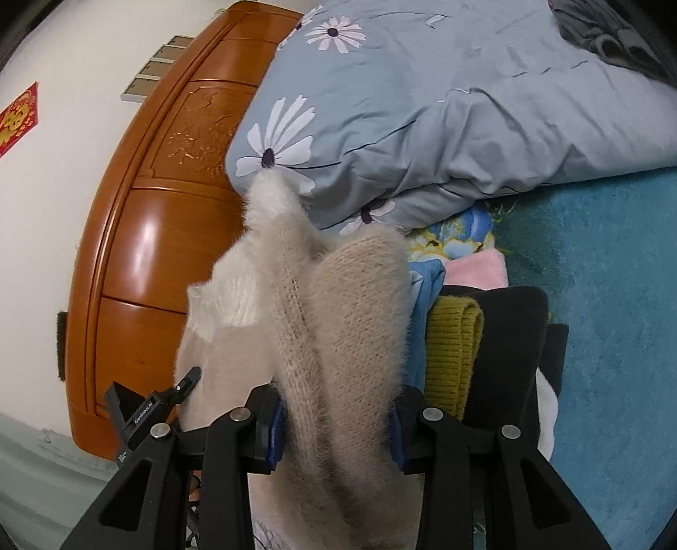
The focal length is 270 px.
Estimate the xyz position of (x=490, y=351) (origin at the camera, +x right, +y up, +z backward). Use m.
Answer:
(0.125, -0.060, -0.187)

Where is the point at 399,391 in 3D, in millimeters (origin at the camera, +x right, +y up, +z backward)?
(24, -44, -94)

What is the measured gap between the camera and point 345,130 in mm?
360

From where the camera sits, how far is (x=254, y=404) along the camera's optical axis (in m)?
0.084

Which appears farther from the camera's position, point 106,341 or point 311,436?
point 106,341

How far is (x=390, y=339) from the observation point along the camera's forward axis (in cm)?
9.6

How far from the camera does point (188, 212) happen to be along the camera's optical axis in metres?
0.529

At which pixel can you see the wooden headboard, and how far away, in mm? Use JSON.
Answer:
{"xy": [158, 235], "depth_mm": 497}

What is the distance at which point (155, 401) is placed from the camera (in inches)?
8.02

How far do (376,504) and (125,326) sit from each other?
0.607 meters

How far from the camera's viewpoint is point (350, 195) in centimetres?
40.4

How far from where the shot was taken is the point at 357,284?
0.329ft

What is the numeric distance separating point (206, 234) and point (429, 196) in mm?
462

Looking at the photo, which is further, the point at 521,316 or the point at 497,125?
the point at 497,125

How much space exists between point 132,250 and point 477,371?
2.161ft

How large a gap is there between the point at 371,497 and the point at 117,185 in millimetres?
757

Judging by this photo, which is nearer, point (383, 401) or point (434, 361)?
point (383, 401)

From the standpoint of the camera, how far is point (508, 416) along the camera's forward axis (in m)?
0.156

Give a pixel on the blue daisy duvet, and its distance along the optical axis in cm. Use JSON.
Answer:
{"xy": [421, 125], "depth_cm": 28.6}

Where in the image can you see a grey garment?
(606,33)
